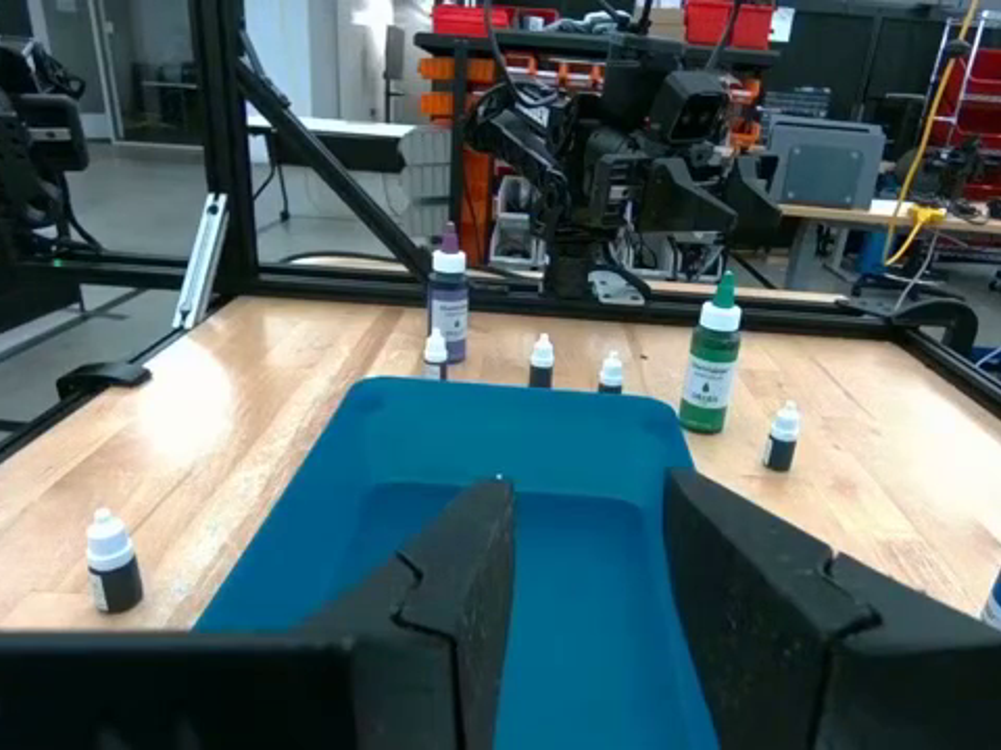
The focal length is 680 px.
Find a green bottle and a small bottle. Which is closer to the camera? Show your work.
Green bottle: at (714, 355), depth ~ 49.2 cm
Small bottle: at (111, 561), depth ~ 30.1 cm
Compare the depths: 30.1 < 49.2
Answer: small bottle
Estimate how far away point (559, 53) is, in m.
2.31
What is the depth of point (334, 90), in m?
4.34
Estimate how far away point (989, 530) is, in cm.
42.1
